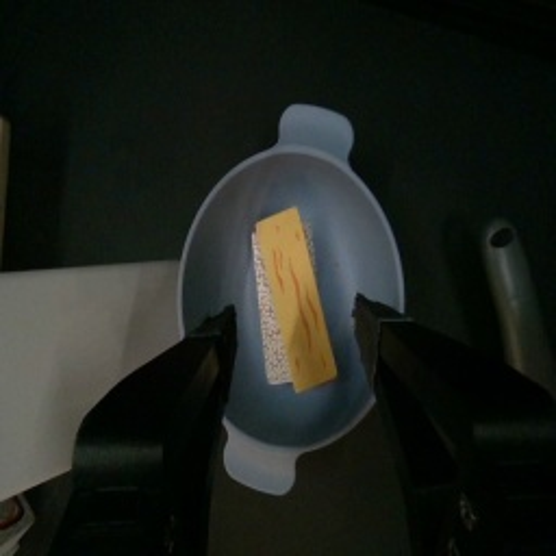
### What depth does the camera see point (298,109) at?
~194 millimeters

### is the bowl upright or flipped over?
it's upright, with its open side facing the camera.

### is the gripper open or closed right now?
it's open

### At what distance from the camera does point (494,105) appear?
~227 millimeters

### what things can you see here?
there's a blue two-handled bowl with a yellow strip and a speckled white strip in it, a white flat surface on the left, a grey handle on the right, and the black gripper fingers.

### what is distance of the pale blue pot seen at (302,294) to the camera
~202 millimeters

